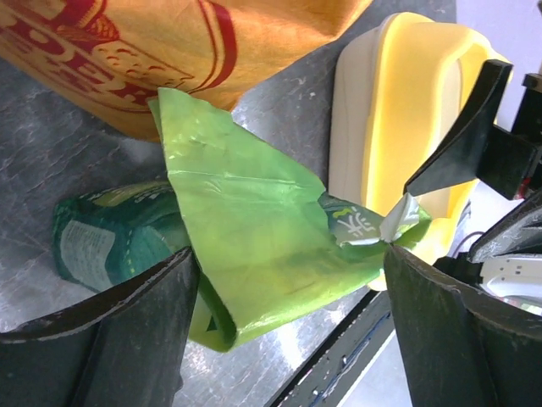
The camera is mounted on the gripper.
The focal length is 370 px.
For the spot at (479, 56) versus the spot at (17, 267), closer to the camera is the spot at (17, 267).
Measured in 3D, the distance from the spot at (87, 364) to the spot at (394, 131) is 39.9 centimeters.
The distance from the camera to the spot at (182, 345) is 12.6 centimeters.
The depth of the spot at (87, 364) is 6.9 centimeters.
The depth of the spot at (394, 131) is 41.0 centimeters.
